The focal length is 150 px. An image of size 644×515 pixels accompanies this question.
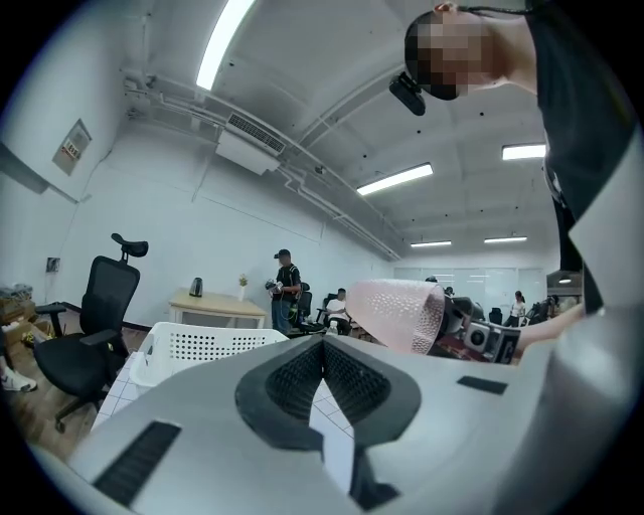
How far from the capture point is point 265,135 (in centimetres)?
169.0

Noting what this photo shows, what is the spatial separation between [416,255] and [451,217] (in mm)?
1931

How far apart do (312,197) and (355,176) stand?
48.04 inches

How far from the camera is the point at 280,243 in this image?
2.86m

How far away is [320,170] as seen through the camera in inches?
83.48

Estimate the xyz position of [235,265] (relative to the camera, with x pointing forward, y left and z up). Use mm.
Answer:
(2305, 1381, -73)

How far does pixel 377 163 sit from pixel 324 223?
1796 mm

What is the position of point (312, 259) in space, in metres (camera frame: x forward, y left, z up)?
(3.378, 0.181, 0.034)

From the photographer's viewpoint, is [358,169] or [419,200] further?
[419,200]

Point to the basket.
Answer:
[200,346]

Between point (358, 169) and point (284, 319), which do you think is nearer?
point (284, 319)

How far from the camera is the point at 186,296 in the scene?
136.4 cm

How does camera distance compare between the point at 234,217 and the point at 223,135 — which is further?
the point at 234,217

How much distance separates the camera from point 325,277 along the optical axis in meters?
3.62

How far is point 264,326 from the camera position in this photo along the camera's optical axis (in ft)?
8.47

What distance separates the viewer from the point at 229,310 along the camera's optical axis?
4.466ft

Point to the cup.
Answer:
(403, 314)

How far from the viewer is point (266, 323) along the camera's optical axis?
261.3cm

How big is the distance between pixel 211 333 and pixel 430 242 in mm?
5124
